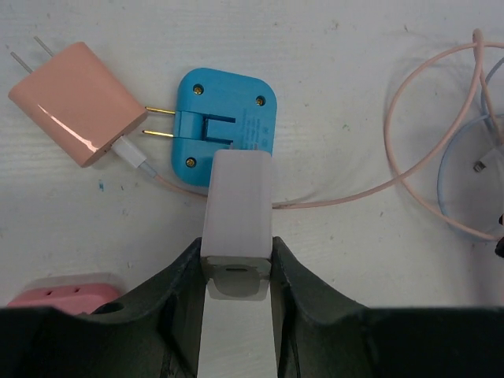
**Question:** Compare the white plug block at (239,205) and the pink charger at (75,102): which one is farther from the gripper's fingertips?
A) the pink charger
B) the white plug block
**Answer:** A

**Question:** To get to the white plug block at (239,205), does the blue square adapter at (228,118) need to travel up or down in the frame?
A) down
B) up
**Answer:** A

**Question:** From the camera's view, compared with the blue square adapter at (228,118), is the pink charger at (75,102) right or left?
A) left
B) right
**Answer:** A

